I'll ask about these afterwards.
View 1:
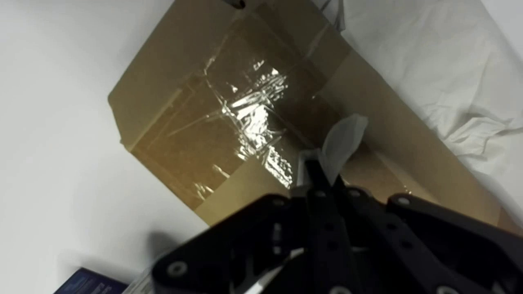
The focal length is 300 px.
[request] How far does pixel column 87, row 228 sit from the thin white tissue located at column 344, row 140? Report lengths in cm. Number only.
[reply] 25.8
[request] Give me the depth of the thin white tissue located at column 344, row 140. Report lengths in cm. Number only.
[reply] 15.4
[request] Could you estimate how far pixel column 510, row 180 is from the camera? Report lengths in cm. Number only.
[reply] 19.5
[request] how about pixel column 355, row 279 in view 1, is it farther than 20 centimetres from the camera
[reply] no
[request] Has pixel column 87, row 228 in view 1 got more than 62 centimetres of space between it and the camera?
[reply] no
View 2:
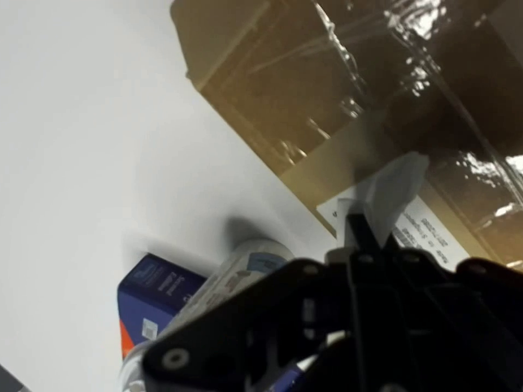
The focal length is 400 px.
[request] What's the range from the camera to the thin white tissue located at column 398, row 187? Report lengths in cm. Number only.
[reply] 15.6
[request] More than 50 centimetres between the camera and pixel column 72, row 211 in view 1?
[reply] no
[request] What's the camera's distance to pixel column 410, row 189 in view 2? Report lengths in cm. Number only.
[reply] 15.4
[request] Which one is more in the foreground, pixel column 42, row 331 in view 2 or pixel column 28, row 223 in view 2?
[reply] pixel column 28, row 223 in view 2
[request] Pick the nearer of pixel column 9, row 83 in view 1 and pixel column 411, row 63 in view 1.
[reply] pixel column 411, row 63 in view 1
